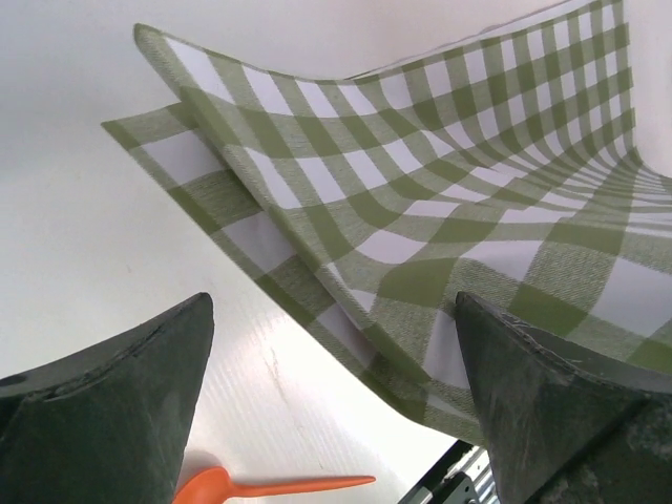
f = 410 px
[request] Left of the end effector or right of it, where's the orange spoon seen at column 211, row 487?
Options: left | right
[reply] left
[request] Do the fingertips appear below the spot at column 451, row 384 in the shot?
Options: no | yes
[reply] no
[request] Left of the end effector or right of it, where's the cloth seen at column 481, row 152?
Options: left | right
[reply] right
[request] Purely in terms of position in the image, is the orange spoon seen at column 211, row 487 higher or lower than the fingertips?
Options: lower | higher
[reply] lower
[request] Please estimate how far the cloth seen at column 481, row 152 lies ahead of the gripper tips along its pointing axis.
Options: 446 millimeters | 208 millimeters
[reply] 208 millimeters
